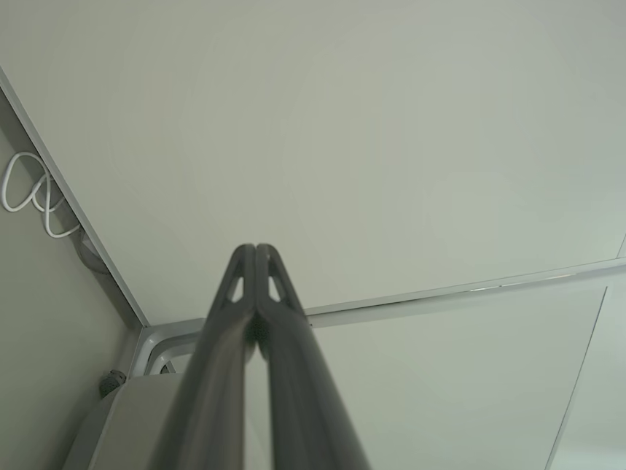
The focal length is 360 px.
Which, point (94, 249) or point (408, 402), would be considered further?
point (408, 402)

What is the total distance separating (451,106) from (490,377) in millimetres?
817

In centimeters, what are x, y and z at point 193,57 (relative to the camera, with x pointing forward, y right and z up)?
(57.3, -20.1, 30.2)

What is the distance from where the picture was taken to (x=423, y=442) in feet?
4.144

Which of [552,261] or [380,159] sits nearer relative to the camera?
[380,159]

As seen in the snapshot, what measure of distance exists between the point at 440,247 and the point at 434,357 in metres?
0.371

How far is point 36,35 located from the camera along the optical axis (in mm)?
521

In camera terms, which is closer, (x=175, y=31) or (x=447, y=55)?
(x=175, y=31)

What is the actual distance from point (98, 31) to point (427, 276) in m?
0.832

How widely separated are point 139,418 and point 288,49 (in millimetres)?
720

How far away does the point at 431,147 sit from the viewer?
0.709m

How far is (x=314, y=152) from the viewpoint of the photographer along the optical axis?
27.08 inches

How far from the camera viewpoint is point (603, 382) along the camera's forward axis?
113.4cm

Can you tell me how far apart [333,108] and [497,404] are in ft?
3.473

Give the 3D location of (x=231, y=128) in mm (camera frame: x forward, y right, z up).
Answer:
(645, -151, 200)

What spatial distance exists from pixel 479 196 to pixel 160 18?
0.688 metres

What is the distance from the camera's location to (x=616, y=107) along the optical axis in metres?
0.708

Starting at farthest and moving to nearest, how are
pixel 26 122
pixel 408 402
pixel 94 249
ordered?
pixel 408 402
pixel 94 249
pixel 26 122

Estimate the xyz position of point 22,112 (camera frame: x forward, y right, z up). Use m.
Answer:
(0.580, -0.536, 0.229)

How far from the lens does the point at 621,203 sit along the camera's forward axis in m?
0.822

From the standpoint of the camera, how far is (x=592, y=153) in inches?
29.63

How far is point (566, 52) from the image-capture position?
646 mm

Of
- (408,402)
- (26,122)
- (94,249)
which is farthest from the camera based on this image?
(408,402)
